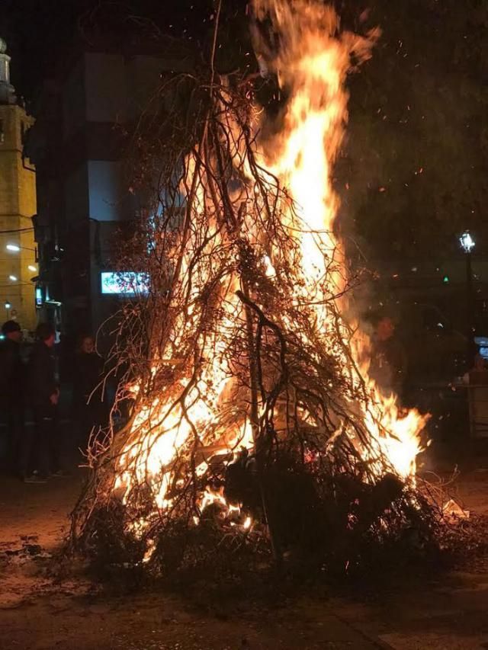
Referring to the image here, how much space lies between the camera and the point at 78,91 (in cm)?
2598

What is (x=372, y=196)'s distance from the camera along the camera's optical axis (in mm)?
10023

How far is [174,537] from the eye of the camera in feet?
15.8

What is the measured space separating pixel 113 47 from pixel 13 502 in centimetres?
1919

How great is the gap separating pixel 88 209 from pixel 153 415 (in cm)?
2104

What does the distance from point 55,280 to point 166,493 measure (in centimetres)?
2789

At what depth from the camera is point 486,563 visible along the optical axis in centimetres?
515

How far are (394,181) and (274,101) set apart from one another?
2.72 meters

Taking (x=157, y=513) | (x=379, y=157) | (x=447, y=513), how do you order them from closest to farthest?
(x=157, y=513), (x=447, y=513), (x=379, y=157)

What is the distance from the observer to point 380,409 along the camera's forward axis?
564 cm

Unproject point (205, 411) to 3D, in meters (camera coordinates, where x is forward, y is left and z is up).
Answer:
(5.57, 0.30, -0.66)

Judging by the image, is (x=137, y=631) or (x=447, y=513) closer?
(x=137, y=631)

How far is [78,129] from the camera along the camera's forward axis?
85.5ft

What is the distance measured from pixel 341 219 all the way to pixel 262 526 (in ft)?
19.0

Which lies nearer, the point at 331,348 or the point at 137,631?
the point at 137,631

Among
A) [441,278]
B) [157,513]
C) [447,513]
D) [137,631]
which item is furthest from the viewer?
[441,278]

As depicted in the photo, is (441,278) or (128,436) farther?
(441,278)

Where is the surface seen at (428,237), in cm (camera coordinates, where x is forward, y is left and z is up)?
(1109, -283, 134)

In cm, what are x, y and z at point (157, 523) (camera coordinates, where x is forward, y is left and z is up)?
(493, 59, -135)

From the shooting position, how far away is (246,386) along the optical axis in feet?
17.3

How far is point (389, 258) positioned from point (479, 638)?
13019mm

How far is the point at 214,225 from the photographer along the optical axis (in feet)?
18.0

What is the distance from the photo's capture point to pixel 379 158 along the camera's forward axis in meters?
9.22
